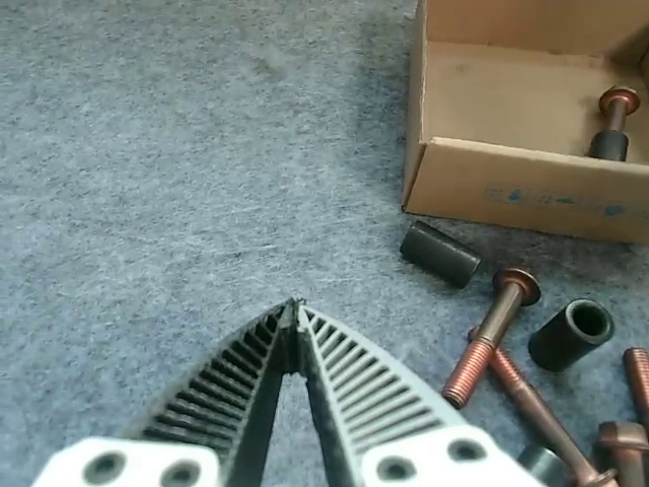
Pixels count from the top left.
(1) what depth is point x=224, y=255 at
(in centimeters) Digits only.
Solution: 21.6
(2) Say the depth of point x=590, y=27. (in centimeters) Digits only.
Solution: 27.8
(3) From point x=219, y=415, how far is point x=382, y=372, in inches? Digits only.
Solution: 1.4
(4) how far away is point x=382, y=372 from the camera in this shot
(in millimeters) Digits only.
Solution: 99
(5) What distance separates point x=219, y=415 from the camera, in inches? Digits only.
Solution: 3.5
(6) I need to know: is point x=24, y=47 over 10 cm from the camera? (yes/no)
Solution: Yes
